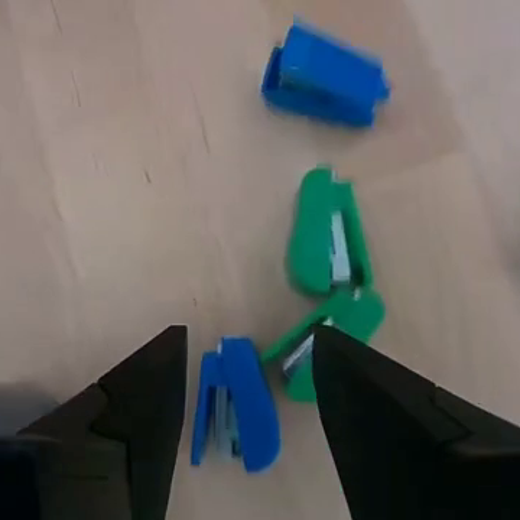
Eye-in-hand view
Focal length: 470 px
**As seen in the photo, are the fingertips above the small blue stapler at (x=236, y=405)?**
Yes.

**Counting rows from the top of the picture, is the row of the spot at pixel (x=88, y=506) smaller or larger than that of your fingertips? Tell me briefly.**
The row number is larger for the spot at pixel (x=88, y=506).

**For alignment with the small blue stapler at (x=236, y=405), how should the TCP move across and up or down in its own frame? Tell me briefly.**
Move the gripper 0.001m to the left and 0.031m down.

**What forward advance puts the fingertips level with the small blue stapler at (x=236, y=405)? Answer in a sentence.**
In the pointing direction, the distance still to close between the jaws and the small blue stapler at (x=236, y=405) is 0.020m.

